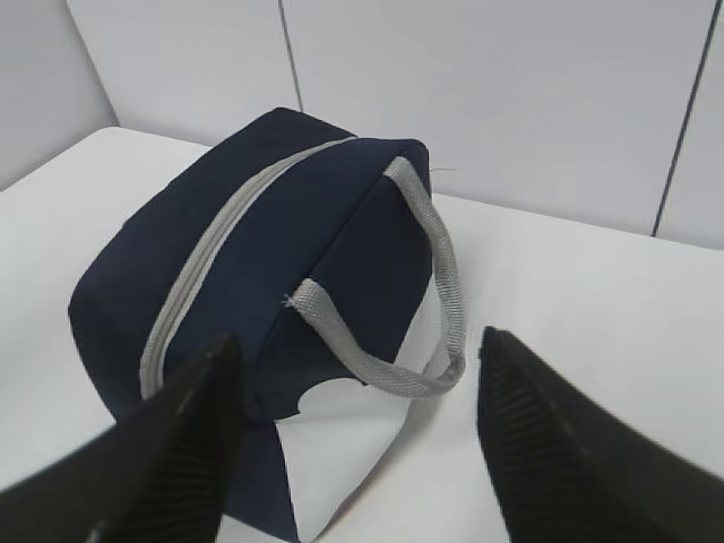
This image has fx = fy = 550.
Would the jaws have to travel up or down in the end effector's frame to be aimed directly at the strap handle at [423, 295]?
Down

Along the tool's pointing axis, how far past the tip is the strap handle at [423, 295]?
208 millimeters

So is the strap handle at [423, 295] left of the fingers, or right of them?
Right

